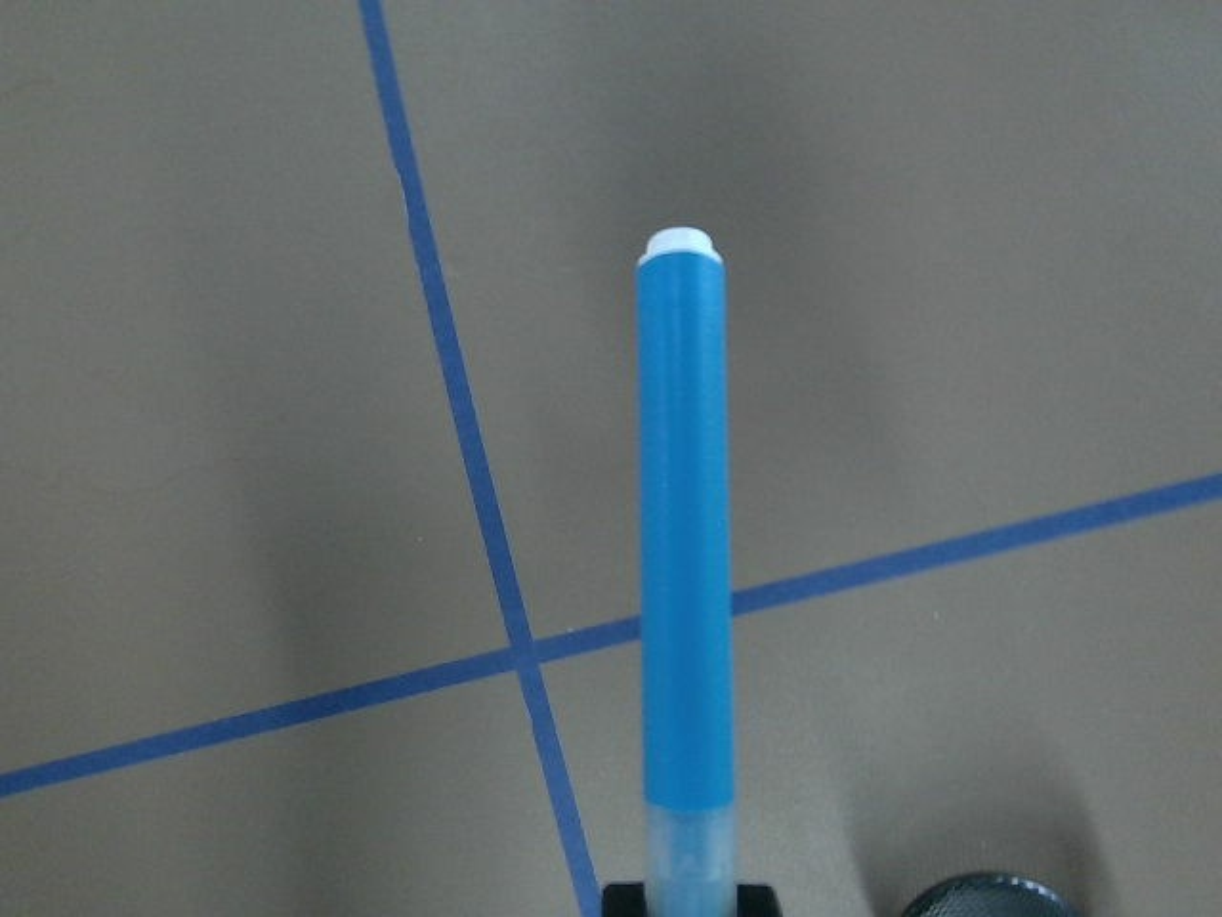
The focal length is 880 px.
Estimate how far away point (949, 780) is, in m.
0.355
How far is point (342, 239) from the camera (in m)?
0.390
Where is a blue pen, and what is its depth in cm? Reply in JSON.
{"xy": [680, 276], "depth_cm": 14.2}
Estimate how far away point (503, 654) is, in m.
0.378
